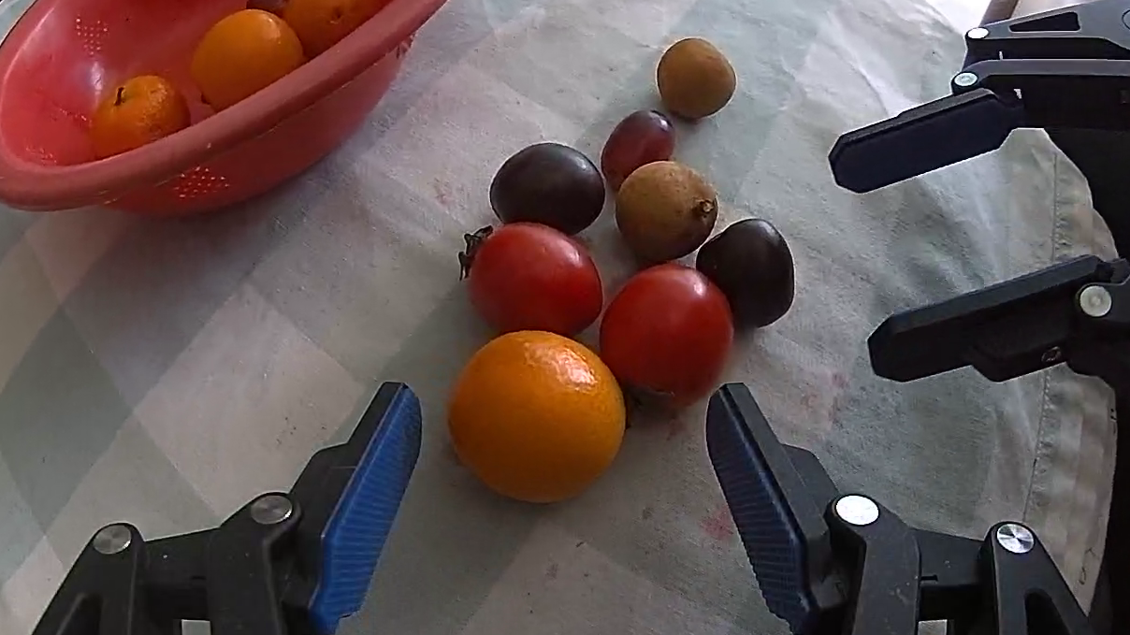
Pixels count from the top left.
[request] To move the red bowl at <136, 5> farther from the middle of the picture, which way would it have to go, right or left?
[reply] left
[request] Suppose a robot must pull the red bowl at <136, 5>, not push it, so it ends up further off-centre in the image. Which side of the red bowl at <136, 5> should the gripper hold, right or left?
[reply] left
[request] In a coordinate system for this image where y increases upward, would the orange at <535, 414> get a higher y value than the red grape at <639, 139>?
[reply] no
